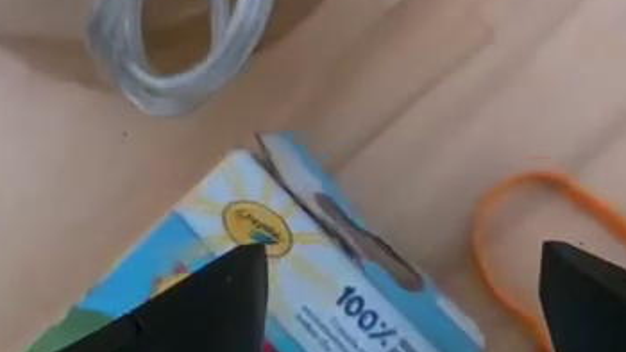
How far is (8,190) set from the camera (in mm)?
171

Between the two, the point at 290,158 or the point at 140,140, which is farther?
the point at 140,140

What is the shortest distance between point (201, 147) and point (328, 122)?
36 mm

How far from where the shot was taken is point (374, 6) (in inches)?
6.38

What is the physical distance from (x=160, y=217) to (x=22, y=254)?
0.133ft

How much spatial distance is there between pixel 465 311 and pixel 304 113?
68mm

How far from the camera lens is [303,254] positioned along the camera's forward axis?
12.5cm

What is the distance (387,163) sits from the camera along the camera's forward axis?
0.505 ft

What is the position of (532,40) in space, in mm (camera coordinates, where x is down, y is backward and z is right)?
(-37, -153, 60)

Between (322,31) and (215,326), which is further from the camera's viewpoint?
(322,31)

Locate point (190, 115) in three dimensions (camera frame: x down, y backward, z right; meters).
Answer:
(-0.017, -0.165, -0.034)

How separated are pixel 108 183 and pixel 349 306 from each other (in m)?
0.082

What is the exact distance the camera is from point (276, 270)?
0.125 metres

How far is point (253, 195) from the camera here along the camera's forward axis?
0.422ft

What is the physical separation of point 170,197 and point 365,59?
0.066 meters

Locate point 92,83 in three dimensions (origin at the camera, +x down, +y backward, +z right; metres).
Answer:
(-0.027, -0.170, -0.063)

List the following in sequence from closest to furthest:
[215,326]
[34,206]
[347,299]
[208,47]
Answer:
[215,326], [347,299], [208,47], [34,206]

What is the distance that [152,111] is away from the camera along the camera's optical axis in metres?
0.125

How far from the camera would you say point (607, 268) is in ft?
0.290

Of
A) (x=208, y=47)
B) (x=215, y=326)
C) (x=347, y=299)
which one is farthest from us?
(x=208, y=47)

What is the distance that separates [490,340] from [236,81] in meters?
0.097

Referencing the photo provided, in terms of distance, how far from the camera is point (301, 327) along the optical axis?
12.3cm
